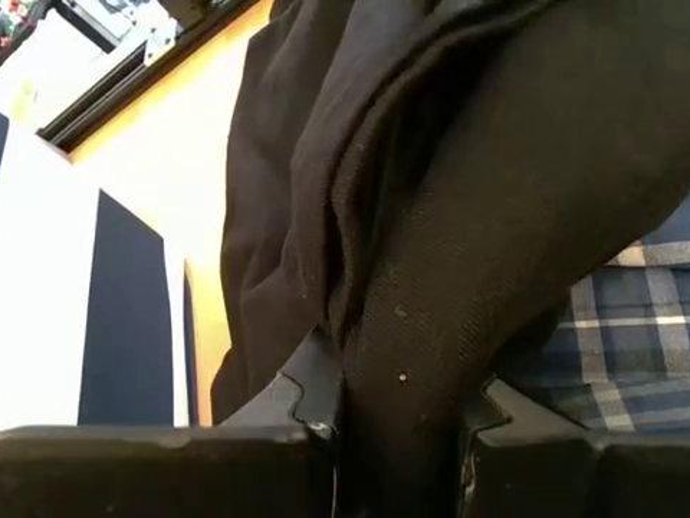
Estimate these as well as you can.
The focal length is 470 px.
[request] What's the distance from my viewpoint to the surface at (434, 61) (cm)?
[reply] 7.9 cm.
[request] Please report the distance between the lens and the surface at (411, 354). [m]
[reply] 0.076 m.
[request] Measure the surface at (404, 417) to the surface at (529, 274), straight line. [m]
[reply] 0.031 m.
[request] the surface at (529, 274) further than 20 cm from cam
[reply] No.
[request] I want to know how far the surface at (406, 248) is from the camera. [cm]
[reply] 8.0 cm.
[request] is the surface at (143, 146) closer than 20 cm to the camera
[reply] No.
